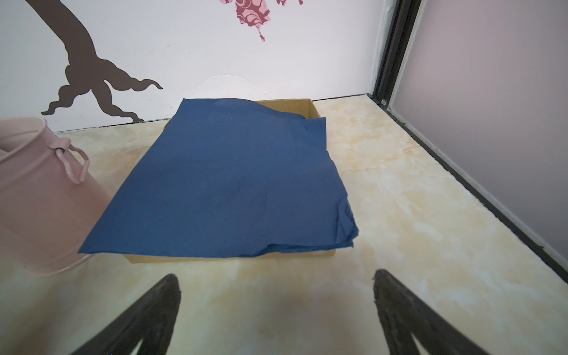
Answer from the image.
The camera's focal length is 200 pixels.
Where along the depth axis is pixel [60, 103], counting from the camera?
16.6 in
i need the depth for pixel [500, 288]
6.9 in
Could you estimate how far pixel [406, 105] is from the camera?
17.0 in
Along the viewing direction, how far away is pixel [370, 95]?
19.8 in
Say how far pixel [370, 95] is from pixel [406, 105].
3.8 in
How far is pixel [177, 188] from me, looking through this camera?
7.4 in
